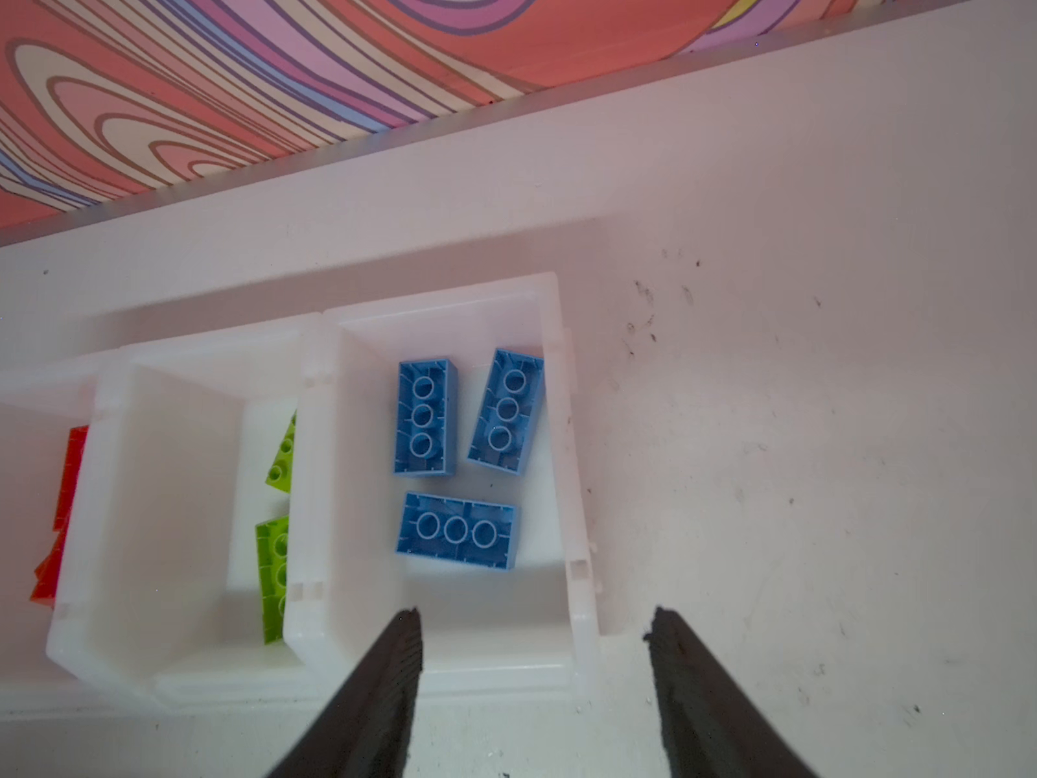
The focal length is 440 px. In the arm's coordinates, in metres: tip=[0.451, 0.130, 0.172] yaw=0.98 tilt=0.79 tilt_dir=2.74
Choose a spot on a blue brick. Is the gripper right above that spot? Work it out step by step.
Blue brick: at (505, 430)
Where the gripper would land: (564, 590)
Error right in the picture ~ -0.036 m
Error up in the picture ~ 0.072 m
Picture right, in the arm's axes = (cos(yaw), sin(yaw)) = (cos(0.98), sin(0.98)) = (0.557, 0.830)
Picture up, in the arm's axes = (-sin(yaw), cos(yaw)) = (-0.830, 0.557)
Move = error right * picture right + error up * picture up = -0.036 * (0.557, 0.830) + 0.072 * (-0.830, 0.557) = (-0.080, 0.010) m
New position = tip + move = (0.451, 0.130) + (-0.080, 0.010) = (0.371, 0.140) m
Length of the move = sqrt((-0.080)**2 + 0.010**2) = 0.081 m
Lined up (within 0.02 m)? 0.081 >= 0.02, so no
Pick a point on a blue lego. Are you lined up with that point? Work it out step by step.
Blue lego: at (461, 530)
Where the gripper would land: (564, 590)
Error right in the picture ~ -0.062 m
Error up in the picture ~ 0.022 m
Picture right, in the arm's axes = (cos(yaw), sin(yaw)) = (cos(0.98), sin(0.98)) = (0.557, 0.830)
Picture up, in the arm's axes = (-sin(yaw), cos(yaw)) = (-0.830, 0.557)
Move = error right * picture right + error up * picture up = -0.062 * (0.557, 0.830) + 0.022 * (-0.830, 0.557) = (-0.053, -0.039) m
New position = tip + move = (0.451, 0.130) + (-0.053, -0.039) = (0.398, 0.091) m
Length of the move = sqrt((-0.053)**2 + (-0.039)**2) = 0.066 m
Lined up (within 0.02 m)? 0.066 >= 0.02, so no
